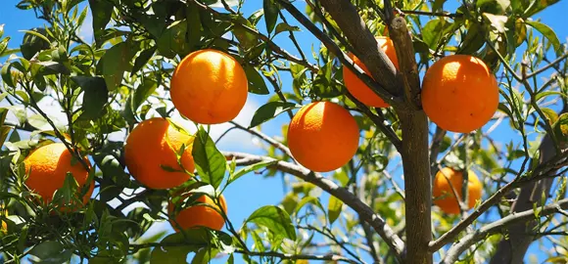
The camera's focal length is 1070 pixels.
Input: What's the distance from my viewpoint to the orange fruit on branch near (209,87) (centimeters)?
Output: It's about 97.0 centimeters away.
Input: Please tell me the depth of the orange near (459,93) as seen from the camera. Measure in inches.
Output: Roughly 37.2 inches.
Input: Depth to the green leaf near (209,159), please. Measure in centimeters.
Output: The green leaf near (209,159) sits about 105.1 centimeters away.
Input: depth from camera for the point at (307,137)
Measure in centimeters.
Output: 103.5 centimeters, roughly.
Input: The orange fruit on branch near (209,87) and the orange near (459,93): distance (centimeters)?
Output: Best guess: 22.5 centimeters.
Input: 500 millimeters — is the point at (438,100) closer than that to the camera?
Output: No
